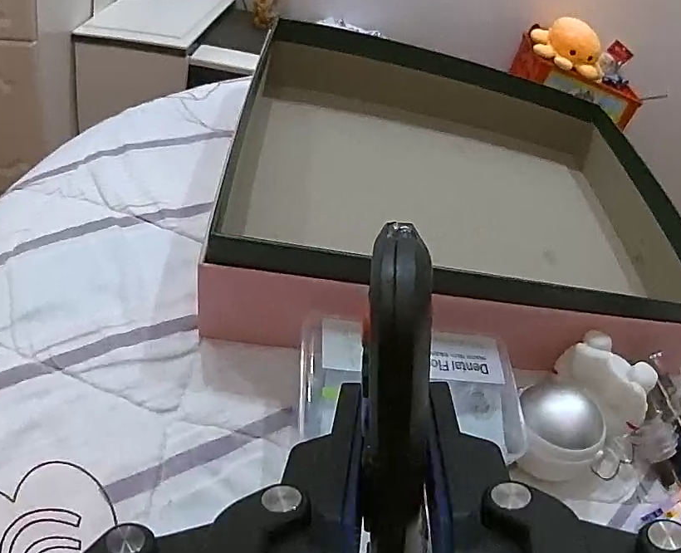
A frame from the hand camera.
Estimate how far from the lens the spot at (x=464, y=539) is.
Its depth is about 6.8 centimeters.
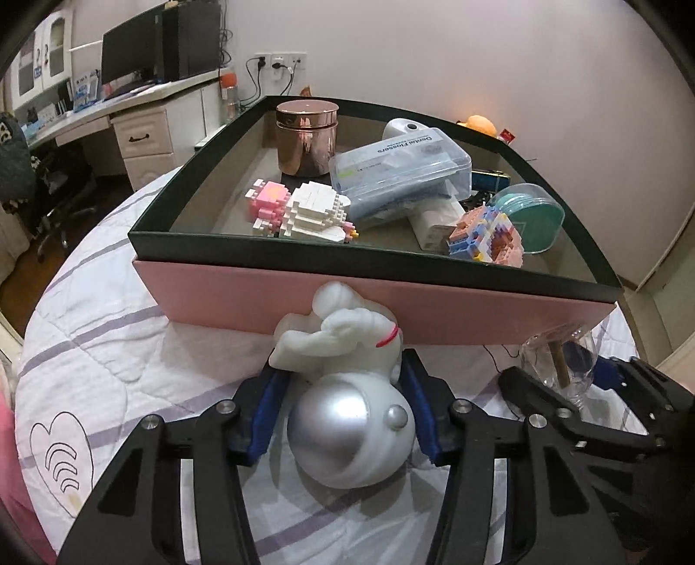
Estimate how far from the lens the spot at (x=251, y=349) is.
Its depth is about 11.8 centimeters.
